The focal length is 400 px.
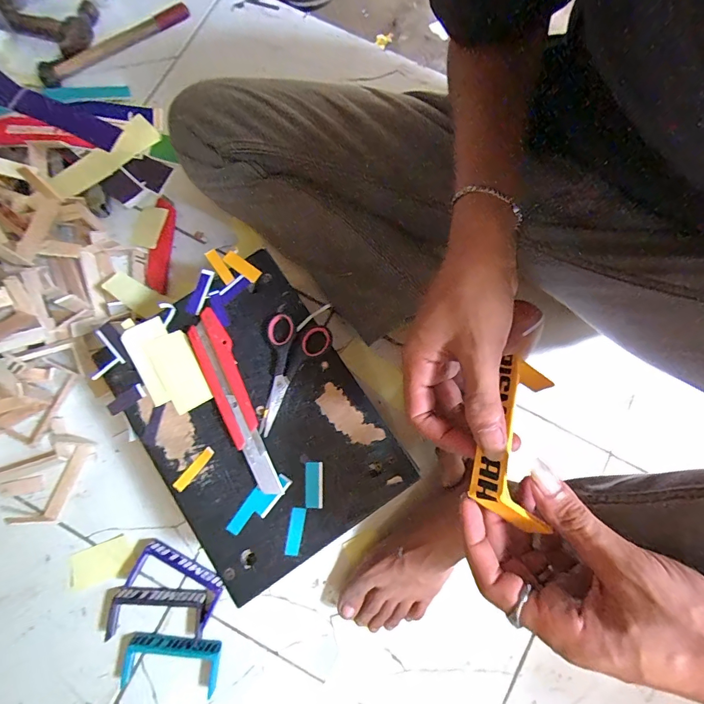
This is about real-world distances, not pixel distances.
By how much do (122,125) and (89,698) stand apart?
0.708 metres

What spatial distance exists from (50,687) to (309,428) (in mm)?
443

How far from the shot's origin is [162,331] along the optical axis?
1.281ft

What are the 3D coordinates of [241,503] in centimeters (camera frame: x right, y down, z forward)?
(-10.2, 14.0, 36.9)

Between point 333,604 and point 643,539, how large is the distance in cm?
35.6

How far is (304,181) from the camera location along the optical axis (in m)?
0.451

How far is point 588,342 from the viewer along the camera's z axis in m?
0.545

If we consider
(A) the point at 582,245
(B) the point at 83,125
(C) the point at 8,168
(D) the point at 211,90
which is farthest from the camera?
(B) the point at 83,125

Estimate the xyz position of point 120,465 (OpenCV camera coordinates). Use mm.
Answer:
(-290, 142, 498)

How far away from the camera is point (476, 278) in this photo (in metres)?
0.249

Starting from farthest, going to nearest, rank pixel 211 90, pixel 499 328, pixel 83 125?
pixel 83 125 → pixel 211 90 → pixel 499 328

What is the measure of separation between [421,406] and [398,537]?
253mm

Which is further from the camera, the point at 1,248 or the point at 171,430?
the point at 1,248

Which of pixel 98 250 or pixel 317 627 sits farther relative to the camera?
pixel 98 250

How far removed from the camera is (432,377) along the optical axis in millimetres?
270

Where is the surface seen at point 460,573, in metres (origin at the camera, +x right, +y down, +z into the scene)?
(0.129, 0.263, 0.473)

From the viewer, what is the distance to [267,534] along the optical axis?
1.198 ft

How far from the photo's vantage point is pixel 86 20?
1.802ft

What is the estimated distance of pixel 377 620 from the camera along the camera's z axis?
0.461 meters

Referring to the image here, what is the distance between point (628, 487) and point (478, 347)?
0.580 feet

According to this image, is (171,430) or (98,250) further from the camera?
(98,250)

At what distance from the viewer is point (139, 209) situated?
1.793ft

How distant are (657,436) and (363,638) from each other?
0.435 m
